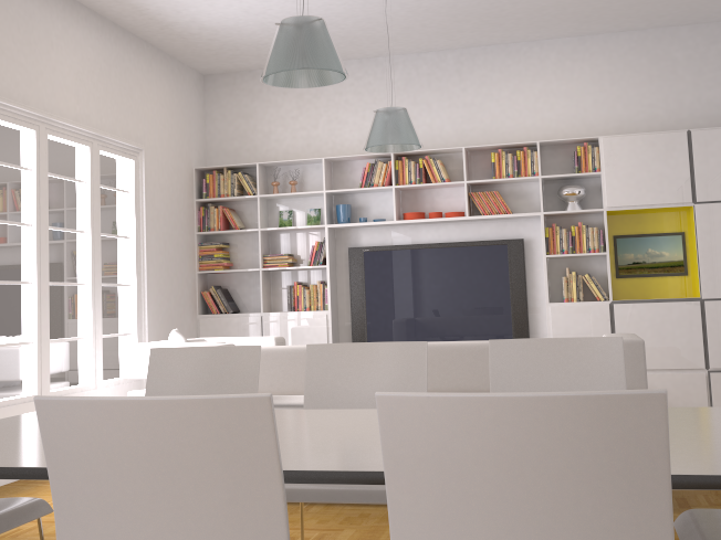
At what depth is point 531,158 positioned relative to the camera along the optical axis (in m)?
8.99

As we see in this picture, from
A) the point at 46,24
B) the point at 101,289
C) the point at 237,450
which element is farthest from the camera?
the point at 101,289

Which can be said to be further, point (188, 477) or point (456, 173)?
point (456, 173)

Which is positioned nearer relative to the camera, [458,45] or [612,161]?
[612,161]

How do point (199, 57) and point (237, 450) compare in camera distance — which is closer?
point (237, 450)

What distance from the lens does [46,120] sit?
686 centimetres

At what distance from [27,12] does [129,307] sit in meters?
2.68

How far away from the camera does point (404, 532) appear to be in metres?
1.76

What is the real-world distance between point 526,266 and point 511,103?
1567 mm

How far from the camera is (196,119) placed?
32.0 ft

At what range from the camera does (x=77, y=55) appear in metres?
7.37

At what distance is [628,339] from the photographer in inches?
198

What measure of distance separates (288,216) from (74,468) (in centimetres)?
789

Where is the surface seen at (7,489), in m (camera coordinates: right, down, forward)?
(-2.20, 1.37, 6.09)

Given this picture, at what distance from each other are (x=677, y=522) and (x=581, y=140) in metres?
6.57

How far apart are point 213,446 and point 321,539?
9.82 ft

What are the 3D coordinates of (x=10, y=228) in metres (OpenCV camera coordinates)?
(-2.36, -0.28, 6.49)

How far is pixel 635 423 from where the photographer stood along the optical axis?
1.62m

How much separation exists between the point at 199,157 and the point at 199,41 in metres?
1.44

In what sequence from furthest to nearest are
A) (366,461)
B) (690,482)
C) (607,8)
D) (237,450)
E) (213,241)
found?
(213,241) > (607,8) > (366,461) > (690,482) > (237,450)

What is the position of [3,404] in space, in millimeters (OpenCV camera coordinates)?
(-2307, 874, 6287)

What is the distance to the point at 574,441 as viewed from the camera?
1.63 m

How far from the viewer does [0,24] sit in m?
6.34
